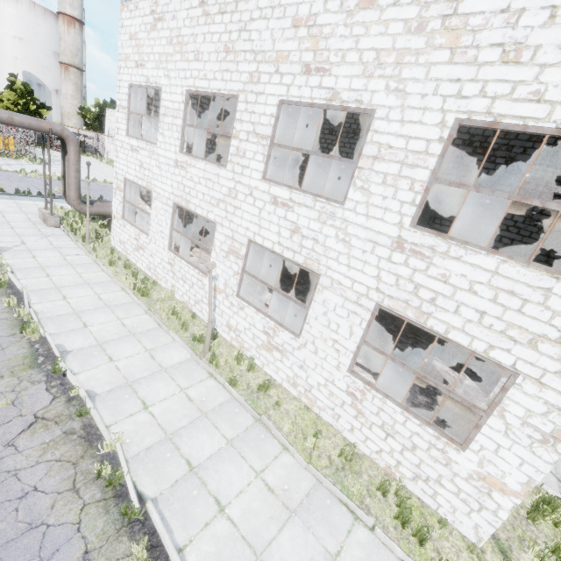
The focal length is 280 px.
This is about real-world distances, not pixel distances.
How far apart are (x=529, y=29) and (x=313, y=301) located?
6460 mm

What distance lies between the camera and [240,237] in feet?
30.4

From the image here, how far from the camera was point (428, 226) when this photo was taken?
44.9ft

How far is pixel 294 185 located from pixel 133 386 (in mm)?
15220

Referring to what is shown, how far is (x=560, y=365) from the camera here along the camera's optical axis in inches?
190

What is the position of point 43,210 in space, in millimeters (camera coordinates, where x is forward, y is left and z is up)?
(16109, 13617, 4002)

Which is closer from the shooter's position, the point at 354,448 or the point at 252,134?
the point at 354,448

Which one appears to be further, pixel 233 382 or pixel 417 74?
pixel 233 382

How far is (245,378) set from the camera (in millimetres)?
8836

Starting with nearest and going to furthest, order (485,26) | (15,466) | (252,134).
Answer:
1. (485,26)
2. (15,466)
3. (252,134)

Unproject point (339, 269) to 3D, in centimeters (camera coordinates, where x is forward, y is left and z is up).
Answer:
(718, -151, 28)

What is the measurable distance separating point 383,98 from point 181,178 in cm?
772

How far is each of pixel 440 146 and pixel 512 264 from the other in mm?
2579

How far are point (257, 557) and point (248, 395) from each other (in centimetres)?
366

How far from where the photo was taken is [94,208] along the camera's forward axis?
17.0 metres

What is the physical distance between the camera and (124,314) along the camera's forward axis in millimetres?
10242

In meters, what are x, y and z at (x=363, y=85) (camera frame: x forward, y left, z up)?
(6.22, -1.84, 4.33)

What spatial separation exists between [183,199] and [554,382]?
1160 centimetres

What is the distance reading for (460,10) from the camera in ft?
16.5

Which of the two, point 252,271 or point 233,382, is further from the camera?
point 252,271

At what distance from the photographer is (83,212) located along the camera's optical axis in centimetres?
1669

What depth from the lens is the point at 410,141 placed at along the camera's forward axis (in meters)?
5.79

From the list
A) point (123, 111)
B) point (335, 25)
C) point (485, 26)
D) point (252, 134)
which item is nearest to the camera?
point (485, 26)
